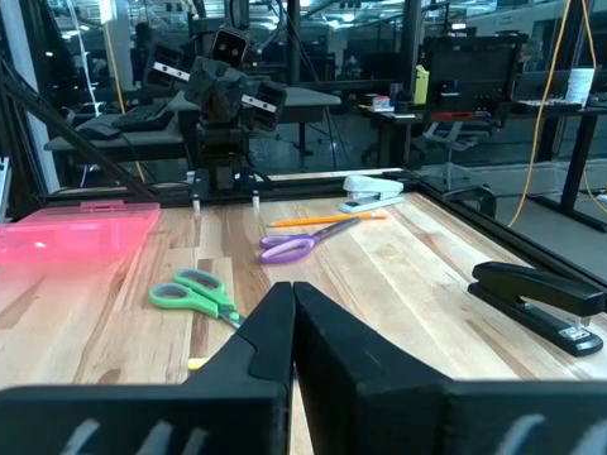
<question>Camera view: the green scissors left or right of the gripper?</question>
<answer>left</answer>
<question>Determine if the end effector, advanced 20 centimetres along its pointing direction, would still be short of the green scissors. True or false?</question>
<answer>True</answer>
